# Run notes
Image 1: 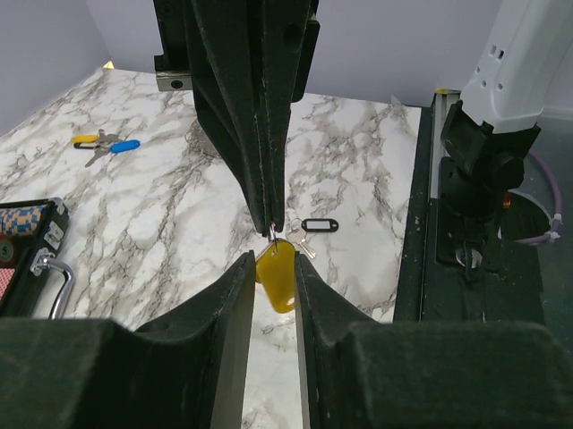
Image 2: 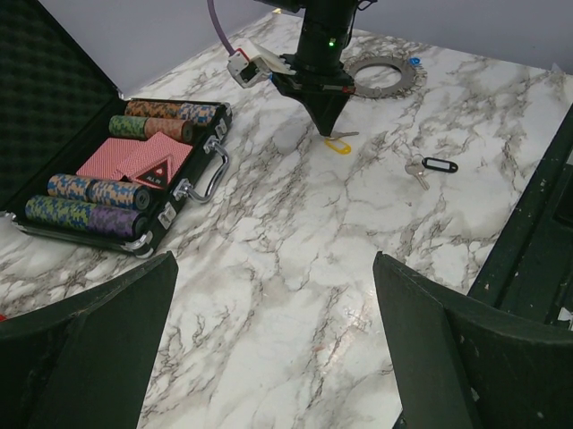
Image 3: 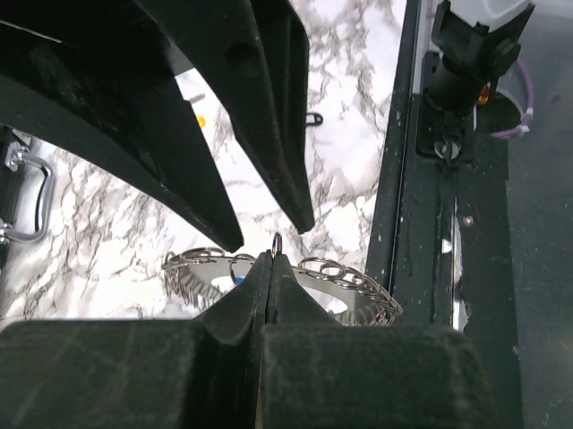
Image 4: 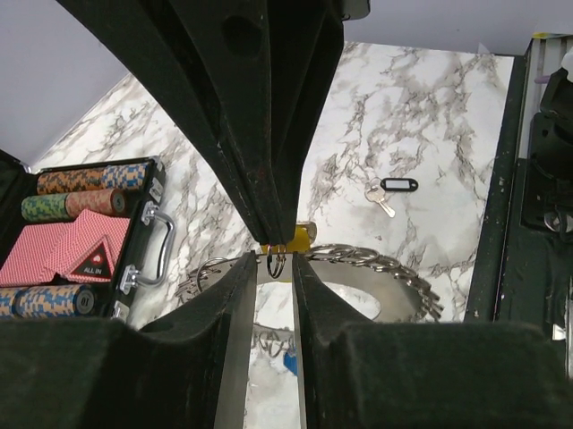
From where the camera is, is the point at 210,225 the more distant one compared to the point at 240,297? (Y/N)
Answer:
Y
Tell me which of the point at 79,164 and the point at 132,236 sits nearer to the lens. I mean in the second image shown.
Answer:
The point at 132,236
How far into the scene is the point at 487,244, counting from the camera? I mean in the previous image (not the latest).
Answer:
38.0 centimetres
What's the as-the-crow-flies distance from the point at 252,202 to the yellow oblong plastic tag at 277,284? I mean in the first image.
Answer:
3.9 centimetres
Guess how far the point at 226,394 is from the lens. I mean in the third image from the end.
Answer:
33.0 centimetres
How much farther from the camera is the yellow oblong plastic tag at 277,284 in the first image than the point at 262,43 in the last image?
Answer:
8.3 centimetres
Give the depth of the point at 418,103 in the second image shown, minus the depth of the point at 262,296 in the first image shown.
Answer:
19.3 centimetres
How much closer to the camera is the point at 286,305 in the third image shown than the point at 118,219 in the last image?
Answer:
37.5 centimetres
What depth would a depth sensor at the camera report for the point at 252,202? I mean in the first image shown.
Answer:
15.8 centimetres
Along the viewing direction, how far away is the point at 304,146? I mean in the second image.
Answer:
54.8 centimetres
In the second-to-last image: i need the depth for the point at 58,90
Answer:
8.5 centimetres
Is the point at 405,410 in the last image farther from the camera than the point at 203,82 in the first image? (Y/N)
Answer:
N
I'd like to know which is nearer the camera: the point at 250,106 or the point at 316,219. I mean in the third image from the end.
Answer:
The point at 316,219
